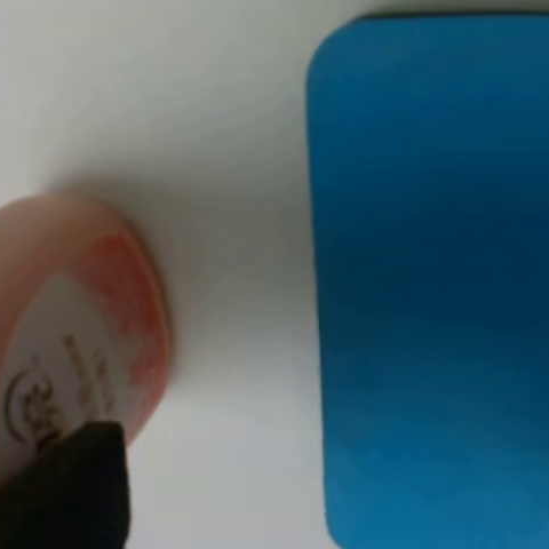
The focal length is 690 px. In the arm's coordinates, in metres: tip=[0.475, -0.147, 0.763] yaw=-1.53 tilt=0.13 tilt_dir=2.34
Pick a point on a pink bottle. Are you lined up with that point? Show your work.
Pink bottle: pixel (71, 340)
Going straight down, the gripper lands at: (367, 408)
Offset right in the picture ≈ -0.049 m
Offset up in the picture ≈ 0.020 m
Picture right, in the arm's axes = (cos(yaw), sin(yaw)) = (cos(-1.53), sin(-1.53)) = (0.041, -0.999)
Picture up, in the arm's axes = (-sin(yaw), cos(yaw)) = (0.999, 0.041)
Move = offset right * picture right + offset up * picture up = -0.049 * (0.041, -0.999) + 0.020 * (0.999, 0.041) = (0.018, 0.050) m
New position = tip + move = (0.475, -0.147) + (0.018, 0.050) = (0.493, -0.097) m
Distance to move = sqrt(0.018^2 + 0.050^2) = 0.053 m
Lined up (within 0.02 m)? 0.053 >= 0.02, so no
